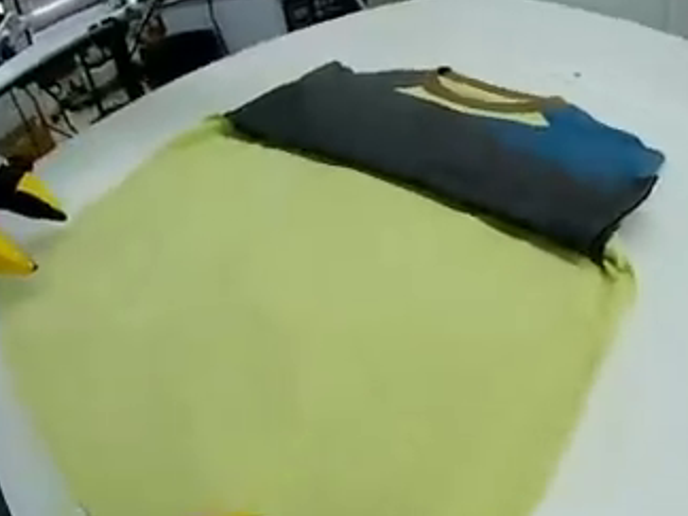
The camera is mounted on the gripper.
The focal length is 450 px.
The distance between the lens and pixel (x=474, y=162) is 27.2 cm.
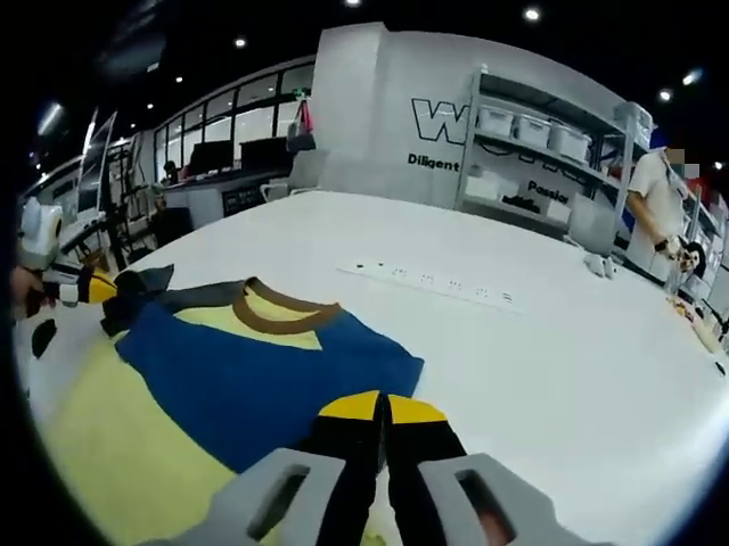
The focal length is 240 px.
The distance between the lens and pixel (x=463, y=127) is 191.9 cm.
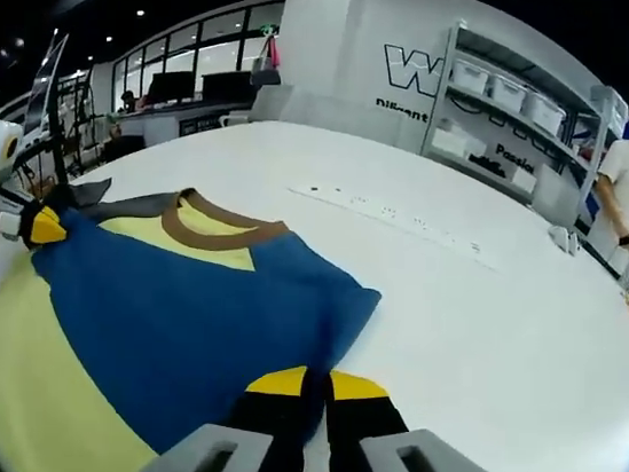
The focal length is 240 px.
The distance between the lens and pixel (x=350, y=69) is 200.5 cm.
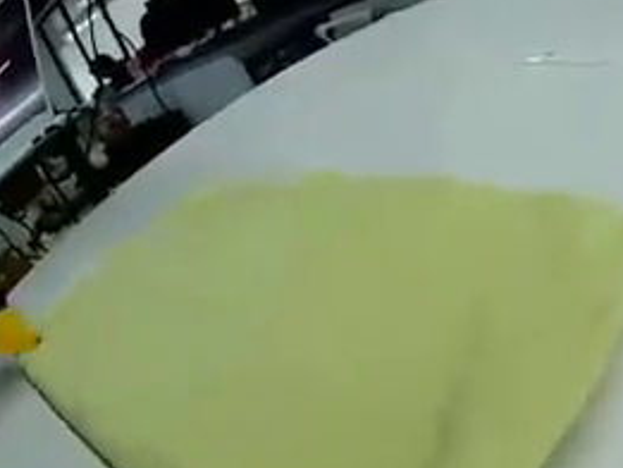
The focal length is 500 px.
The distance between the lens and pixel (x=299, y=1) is 277.7 cm.
